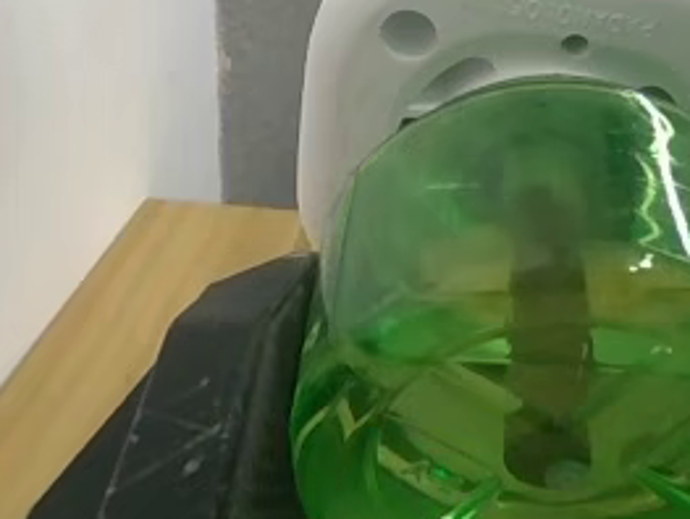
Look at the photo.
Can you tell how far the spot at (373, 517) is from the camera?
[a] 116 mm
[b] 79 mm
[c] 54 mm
[b]

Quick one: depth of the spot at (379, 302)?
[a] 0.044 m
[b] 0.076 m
[b]

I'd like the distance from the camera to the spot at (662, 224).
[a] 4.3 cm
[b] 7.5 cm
[b]

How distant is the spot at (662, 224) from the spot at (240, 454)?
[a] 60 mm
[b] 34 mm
[b]

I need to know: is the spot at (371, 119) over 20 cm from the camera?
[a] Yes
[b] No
[b]

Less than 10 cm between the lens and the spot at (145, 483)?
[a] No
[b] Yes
[b]

